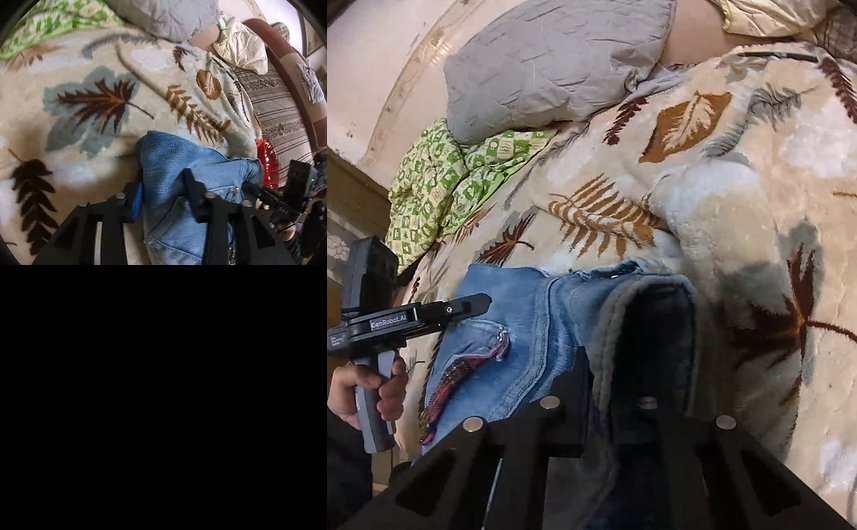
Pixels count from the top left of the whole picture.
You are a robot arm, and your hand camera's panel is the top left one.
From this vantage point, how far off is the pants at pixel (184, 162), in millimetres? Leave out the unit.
110

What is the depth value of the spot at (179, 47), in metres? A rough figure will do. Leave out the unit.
0.30

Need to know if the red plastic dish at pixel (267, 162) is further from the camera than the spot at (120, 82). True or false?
true

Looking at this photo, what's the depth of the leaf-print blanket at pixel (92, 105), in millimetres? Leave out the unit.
132

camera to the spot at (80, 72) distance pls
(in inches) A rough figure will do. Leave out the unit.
5

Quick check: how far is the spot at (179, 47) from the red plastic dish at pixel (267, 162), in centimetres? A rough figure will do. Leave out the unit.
54

